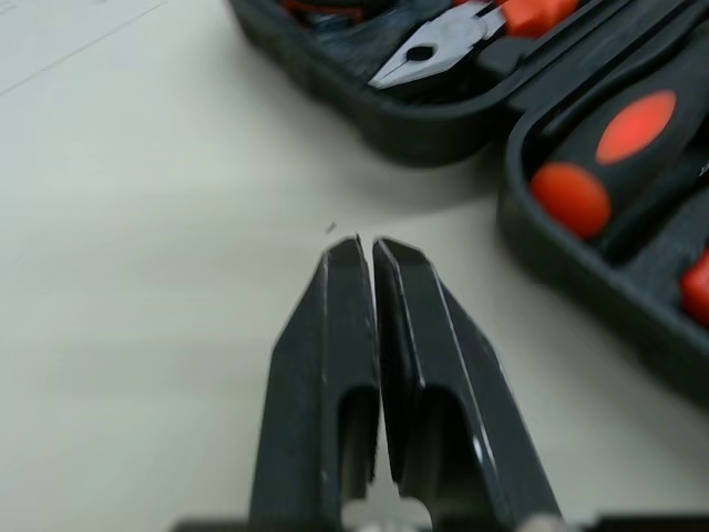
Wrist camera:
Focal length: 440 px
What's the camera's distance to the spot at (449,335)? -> about 6.4 cm
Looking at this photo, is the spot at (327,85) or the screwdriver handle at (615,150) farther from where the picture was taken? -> the spot at (327,85)
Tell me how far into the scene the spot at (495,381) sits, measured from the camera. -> about 6.0 cm
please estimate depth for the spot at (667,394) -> about 10.7 cm
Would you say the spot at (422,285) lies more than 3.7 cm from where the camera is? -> yes
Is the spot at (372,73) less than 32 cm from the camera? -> yes
